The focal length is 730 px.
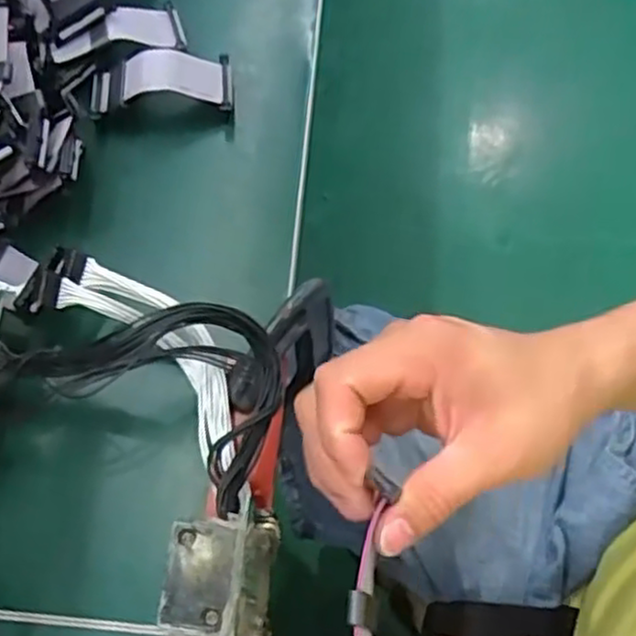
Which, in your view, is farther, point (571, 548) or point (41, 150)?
point (571, 548)

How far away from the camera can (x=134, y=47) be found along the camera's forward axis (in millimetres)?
469

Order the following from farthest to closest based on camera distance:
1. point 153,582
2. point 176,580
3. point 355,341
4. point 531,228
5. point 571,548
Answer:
point 531,228
point 355,341
point 571,548
point 153,582
point 176,580

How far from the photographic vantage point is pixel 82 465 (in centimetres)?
37.6

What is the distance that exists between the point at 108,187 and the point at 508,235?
969mm

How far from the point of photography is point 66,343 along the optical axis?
1.324 feet

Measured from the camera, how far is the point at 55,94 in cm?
46.9

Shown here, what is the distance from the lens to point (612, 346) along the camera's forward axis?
1.064 ft

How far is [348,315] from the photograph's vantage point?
606 mm

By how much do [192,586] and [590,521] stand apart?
29.5 centimetres

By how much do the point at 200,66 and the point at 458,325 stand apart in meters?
0.269

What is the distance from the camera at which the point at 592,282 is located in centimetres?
139.4

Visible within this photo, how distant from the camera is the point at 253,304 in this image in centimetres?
42.0

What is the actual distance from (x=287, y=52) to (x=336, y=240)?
2.809ft

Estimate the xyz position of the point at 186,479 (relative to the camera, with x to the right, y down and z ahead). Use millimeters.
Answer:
(-68, 83, 369)

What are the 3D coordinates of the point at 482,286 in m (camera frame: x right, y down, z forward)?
(0.312, -0.060, 1.402)

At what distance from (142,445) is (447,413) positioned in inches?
6.67

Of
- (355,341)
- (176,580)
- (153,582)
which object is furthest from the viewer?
(355,341)

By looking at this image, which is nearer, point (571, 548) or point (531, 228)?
point (571, 548)

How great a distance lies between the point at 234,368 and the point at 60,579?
0.442ft

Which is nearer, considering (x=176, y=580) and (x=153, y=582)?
(x=176, y=580)

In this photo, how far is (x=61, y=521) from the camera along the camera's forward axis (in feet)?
1.195

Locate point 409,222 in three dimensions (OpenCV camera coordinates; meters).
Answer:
(0.170, -0.179, 1.377)
